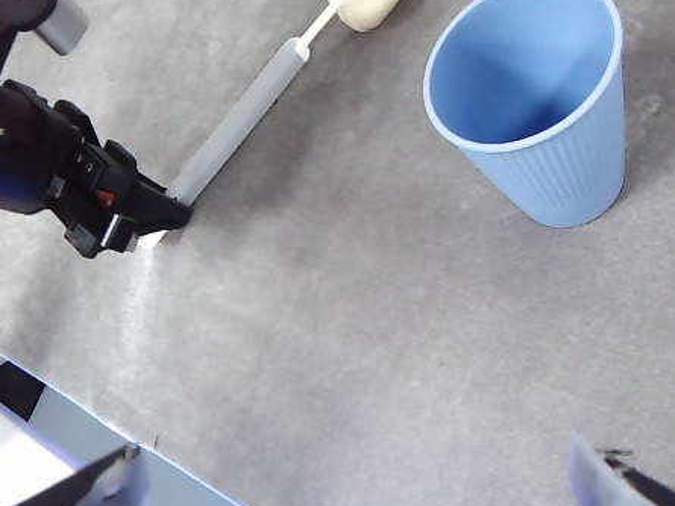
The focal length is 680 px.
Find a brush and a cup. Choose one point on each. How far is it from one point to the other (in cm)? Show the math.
Brush: pixel (238, 120), depth ≈ 50.6 cm
Cup: pixel (565, 173), depth ≈ 29.4 cm
Difference in the image plane ≈ 19.9 cm
Depth difference = 50.6 - 29.4 = 21.2 cm
Total distance = sqrt(difference in the image plane^2 + depth difference^2) = sqrt(19.9^2 + 21.2^2) = 29.1 cm
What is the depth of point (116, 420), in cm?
48.8
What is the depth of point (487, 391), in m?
0.362
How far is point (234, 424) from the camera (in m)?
0.437
